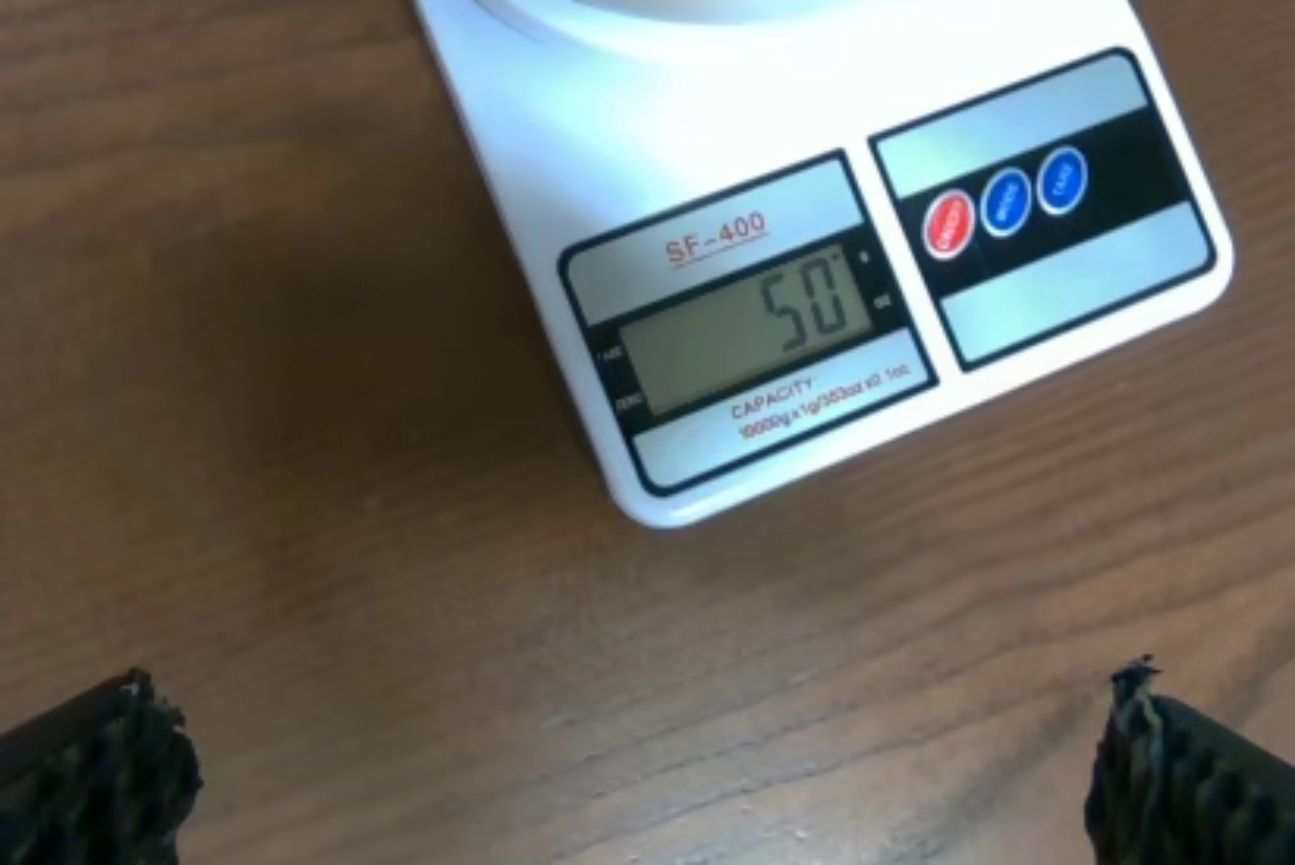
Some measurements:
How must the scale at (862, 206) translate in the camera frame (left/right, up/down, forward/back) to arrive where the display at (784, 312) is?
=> 18 millimeters left, 23 millimeters down, 4 millimeters back
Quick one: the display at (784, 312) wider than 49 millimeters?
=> No
